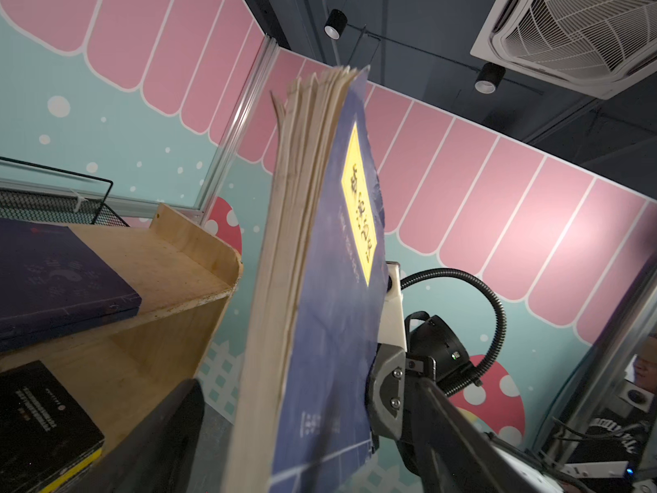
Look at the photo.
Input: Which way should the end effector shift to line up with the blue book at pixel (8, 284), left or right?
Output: Relative to the gripper, the blue book at pixel (8, 284) is on the left.
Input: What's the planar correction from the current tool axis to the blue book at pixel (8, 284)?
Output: The in-plane displacement from the gripper axis to the blue book at pixel (8, 284) amounts to 22 cm to the left and 4 cm down.
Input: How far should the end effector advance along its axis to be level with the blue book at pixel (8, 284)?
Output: The forward offset of the blue book at pixel (8, 284) from the gripper's fingertips along the gripper's pointing direction is 11 cm.
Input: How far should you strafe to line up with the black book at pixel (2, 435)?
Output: The left/right gap between the gripper fingers and the black book at pixel (2, 435) measures 30 cm to the left.
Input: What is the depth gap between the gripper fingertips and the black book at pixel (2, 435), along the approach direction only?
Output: Looking down the gripper's axis, the fingertips are behind the black book at pixel (2, 435) by 10 cm.
